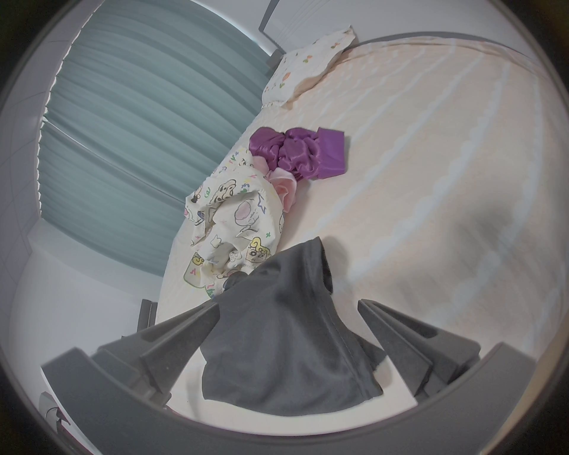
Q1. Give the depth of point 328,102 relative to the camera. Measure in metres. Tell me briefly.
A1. The distance from the camera to point 328,102 is 0.31 metres.

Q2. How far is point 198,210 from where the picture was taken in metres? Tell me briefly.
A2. Along the camera's viewing axis, point 198,210 is 0.21 metres out.

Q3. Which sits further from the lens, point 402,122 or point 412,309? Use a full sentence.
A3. Of point 412,309 and point 402,122, the one with the larger depth is point 402,122.

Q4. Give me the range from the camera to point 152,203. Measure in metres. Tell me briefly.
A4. In camera coordinates, point 152,203 has a depth of 1.41 metres.

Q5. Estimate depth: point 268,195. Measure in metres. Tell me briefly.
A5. Looking through the camera, point 268,195 is about 0.18 metres away.

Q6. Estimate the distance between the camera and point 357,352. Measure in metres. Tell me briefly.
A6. The photo places point 357,352 at a depth of 0.10 metres.

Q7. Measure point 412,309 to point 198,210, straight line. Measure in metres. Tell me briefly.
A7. From point 412,309 to point 198,210 it is 0.28 metres.

